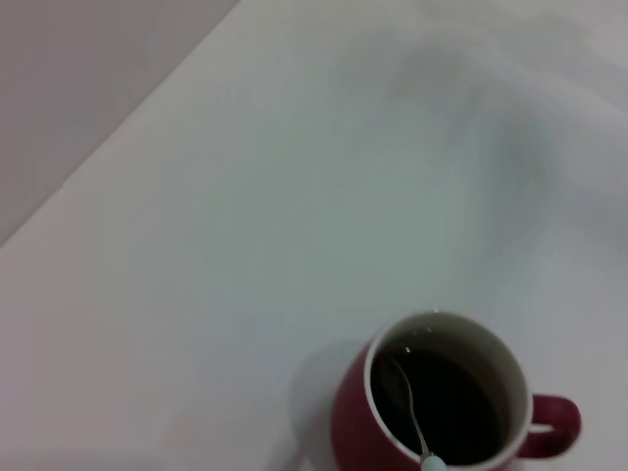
(1) Depth to the bowl at (392,393), please. Reply in plain English.
Solution: Approximately 32.6 cm.
(2) how far the cup at (446,413) from the bowl at (392,393)
Reply in plain English.
Solution: About 3.3 cm, straight-line.
(3) What's the depth of the cup at (446,413) in this frame? Reply in plain English.
Solution: Around 33.1 cm.
(4) Can you tell how far the surface at (321,110) is from the camera? Reply in plain English.
Solution: That's 50.2 cm.
(5) Distance, the surface at (78,287) to the surface at (507,228)? Reply in plain English.
Solution: They're about 30.4 cm apart.
(6) how far away is the surface at (78,287) from the camera in this shot
Reply in plain English.
Solution: The depth is 38.4 cm.
